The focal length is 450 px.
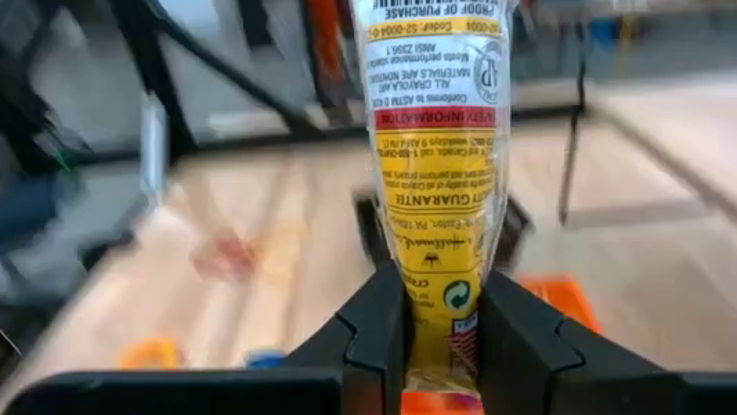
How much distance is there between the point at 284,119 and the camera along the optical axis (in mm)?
722

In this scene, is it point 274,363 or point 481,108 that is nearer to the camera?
point 481,108

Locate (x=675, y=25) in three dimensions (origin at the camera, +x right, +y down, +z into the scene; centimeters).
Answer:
(218.8, -129.5, 302.3)

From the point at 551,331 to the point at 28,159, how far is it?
0.897 metres

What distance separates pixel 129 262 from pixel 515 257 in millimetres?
423

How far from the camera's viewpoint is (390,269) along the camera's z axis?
10.1 cm

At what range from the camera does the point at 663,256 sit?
41.5 cm

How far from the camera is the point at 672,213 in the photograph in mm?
469

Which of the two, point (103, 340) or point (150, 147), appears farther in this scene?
point (150, 147)

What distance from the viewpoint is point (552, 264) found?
1.398 feet

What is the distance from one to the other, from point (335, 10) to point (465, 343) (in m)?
2.498

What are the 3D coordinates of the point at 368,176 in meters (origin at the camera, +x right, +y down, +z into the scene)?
(0.001, -0.044, 0.629)

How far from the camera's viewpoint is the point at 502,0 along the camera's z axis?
0.253 feet

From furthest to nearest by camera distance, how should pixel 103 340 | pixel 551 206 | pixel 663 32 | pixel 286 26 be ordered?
pixel 663 32 → pixel 286 26 → pixel 551 206 → pixel 103 340

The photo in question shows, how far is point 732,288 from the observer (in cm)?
37.1

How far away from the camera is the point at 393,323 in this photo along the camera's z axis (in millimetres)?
72

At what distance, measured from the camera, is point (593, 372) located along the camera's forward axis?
2.18 inches

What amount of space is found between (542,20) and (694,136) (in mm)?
2024

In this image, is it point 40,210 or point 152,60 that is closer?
point 152,60

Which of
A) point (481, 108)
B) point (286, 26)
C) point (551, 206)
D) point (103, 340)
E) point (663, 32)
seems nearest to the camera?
point (481, 108)

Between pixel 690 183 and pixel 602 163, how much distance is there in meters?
0.334

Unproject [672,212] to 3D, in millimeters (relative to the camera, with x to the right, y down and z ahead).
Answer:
(335, 5, 471)
